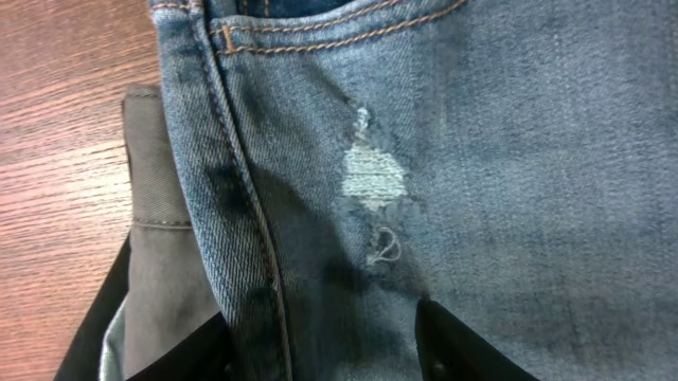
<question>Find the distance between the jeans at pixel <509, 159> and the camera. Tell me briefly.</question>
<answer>The jeans at pixel <509, 159> sits about 92 mm away.</answer>
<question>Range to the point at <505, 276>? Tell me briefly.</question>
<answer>I'd say 96 mm.</answer>
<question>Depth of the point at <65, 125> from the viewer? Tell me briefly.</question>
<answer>I'd say 137 mm.</answer>
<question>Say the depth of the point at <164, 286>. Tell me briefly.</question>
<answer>97 mm, roughly.</answer>
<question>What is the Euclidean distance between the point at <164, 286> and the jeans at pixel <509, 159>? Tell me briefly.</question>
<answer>My estimate is 101 mm.</answer>
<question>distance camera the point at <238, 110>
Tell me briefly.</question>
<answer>Maybe 94 mm.</answer>
